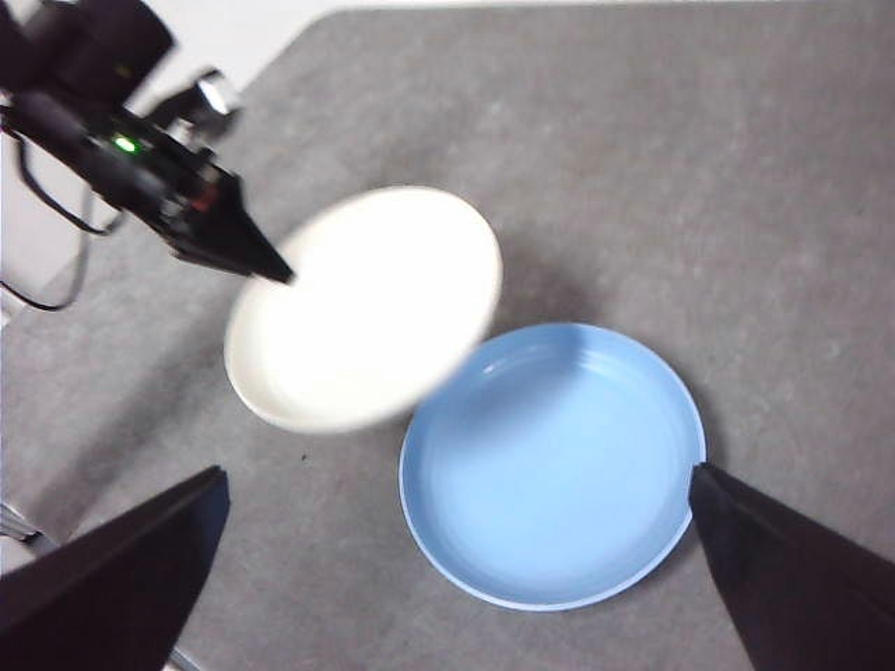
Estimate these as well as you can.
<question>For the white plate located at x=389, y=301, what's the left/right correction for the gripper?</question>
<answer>4.9 centimeters to the left</answer>
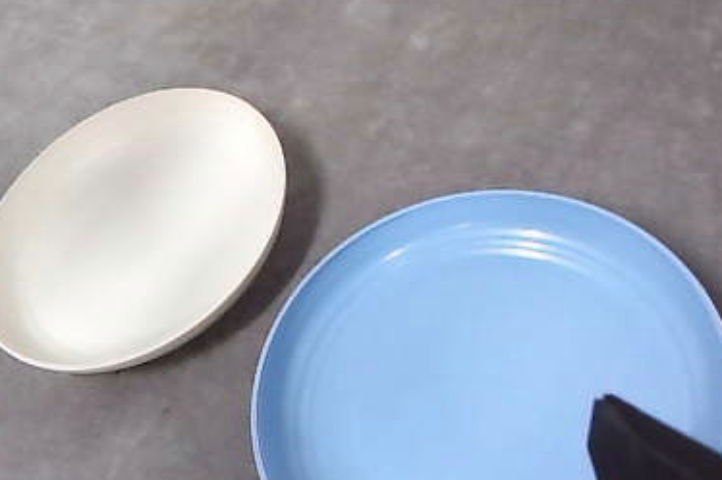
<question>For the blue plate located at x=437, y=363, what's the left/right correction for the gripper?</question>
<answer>7.5 centimeters to the right</answer>
